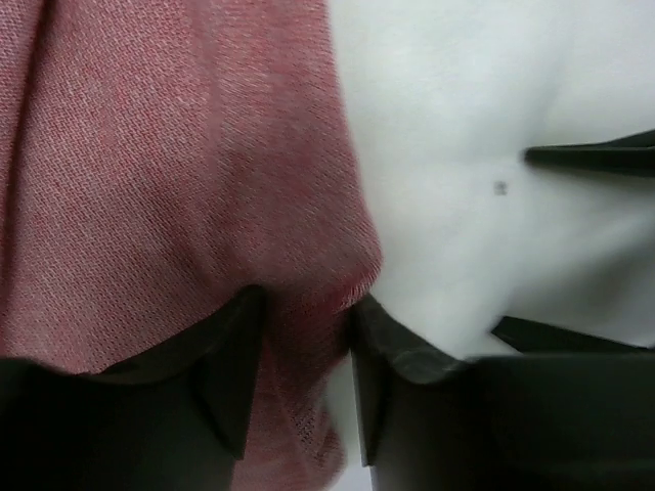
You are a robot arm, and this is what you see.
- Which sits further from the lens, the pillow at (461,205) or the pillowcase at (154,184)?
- The pillow.
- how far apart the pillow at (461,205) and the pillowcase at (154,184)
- 11.2 centimetres.
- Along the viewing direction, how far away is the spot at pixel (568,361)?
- 3.4 centimetres.
